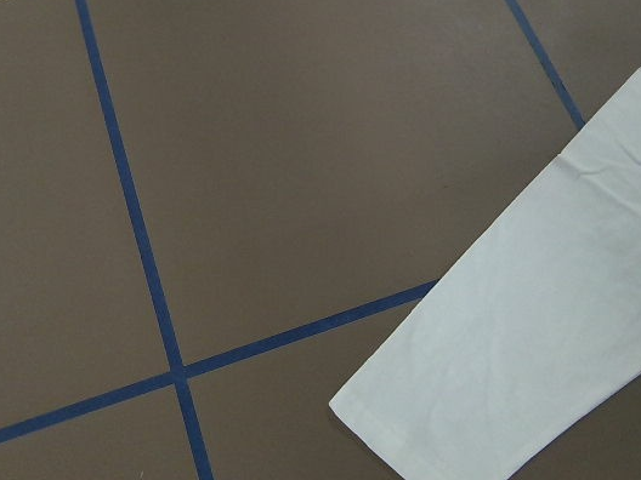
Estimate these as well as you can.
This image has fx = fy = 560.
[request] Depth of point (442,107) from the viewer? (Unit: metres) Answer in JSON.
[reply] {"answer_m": 0.517}
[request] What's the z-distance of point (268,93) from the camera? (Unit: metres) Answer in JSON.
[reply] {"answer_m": 0.516}
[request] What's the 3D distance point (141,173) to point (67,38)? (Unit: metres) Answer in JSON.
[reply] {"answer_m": 0.163}
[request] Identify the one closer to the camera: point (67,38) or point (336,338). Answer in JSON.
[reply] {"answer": "point (336,338)"}
